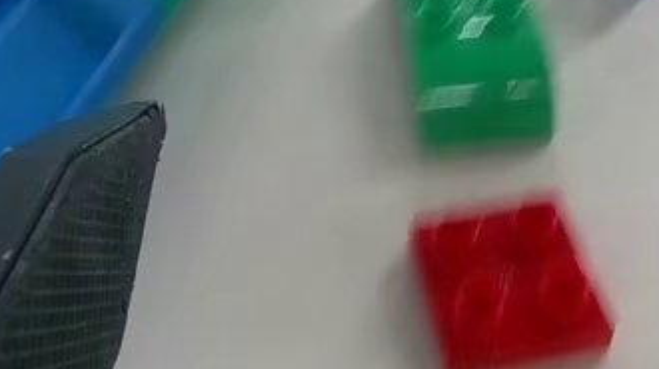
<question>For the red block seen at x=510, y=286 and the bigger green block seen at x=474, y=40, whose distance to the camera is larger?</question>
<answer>the bigger green block</answer>
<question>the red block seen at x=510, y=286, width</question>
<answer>0.031 m</answer>
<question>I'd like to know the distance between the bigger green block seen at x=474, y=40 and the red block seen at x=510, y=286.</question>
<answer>0.064 m</answer>
